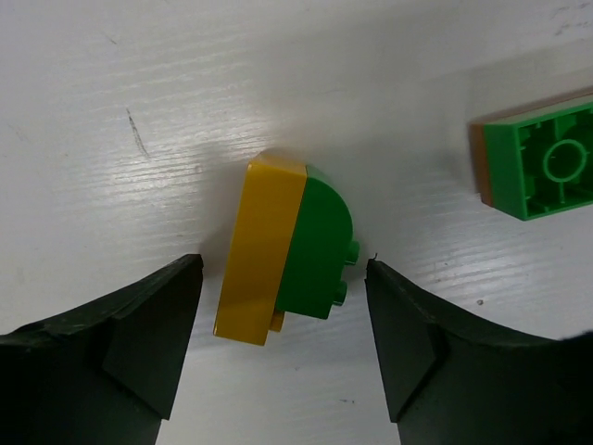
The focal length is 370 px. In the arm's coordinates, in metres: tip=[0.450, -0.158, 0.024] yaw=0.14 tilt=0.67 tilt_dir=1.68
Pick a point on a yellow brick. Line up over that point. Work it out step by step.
Yellow brick: at (274, 180)
Going straight down, the gripper lands at: (281, 266)
Gap right in the image ≈ -0.002 m
Gap up in the image ≈ 0.038 m
Image right, in the arm's axes = (cos(yaw), sin(yaw)) = (cos(0.14), sin(0.14)) = (0.990, 0.140)
Image up, in the arm's axes = (-sin(yaw), cos(yaw)) = (-0.140, 0.990)
Move = gap right × image right + gap up × image up = -0.002 × (0.990, 0.140) + 0.038 × (-0.140, 0.990) = (-0.007, 0.037) m
Target = tip + move = (0.450, -0.158) + (-0.007, 0.037) = (0.443, -0.121) m
Distance to move = √((-0.007)² + 0.037²) = 0.038 m
Lined up to begin with (within 0.02 m)? 0.038 ≥ 0.02, so no
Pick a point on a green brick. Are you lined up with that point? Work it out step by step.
Green brick: at (538, 148)
Going straight down, the gripper lands at: (281, 266)
Gap right in the image ≈ 0.082 m
Gap up in the image ≈ 0.048 m
Image right, in the arm's axes = (cos(yaw), sin(yaw)) = (cos(0.14), sin(0.14)) = (0.990, 0.140)
Image up, in the arm's axes = (-sin(yaw), cos(yaw)) = (-0.140, 0.990)
Move = gap right × image right + gap up × image up = 0.082 × (0.990, 0.140) + 0.048 × (-0.140, 0.990) = (0.074, 0.059) m
Target = tip + move = (0.450, -0.158) + (0.074, 0.059) = (0.524, -0.099) m
Distance to move = √(0.074² + 0.059²) = 0.095 m
Lined up (within 0.02 m)? 0.095 ≥ 0.02, so no
